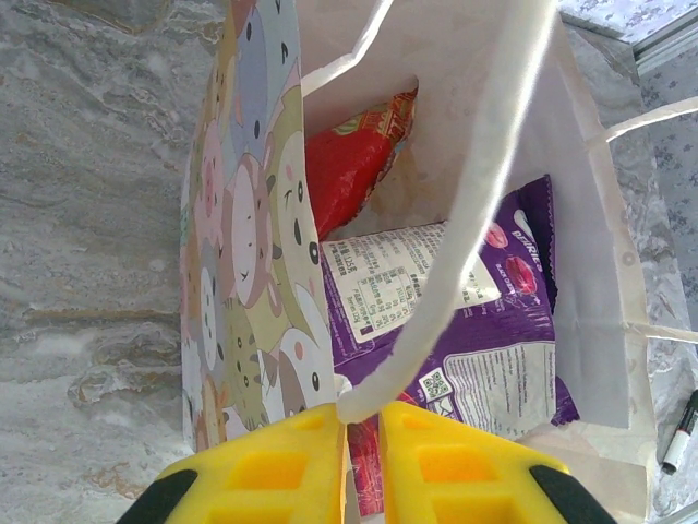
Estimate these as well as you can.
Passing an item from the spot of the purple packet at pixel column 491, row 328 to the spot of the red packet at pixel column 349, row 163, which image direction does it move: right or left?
Left

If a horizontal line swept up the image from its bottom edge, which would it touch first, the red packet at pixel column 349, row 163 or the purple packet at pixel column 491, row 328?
The purple packet

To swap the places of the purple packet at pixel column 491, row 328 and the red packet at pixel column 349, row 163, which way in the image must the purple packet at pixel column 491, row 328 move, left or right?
Left

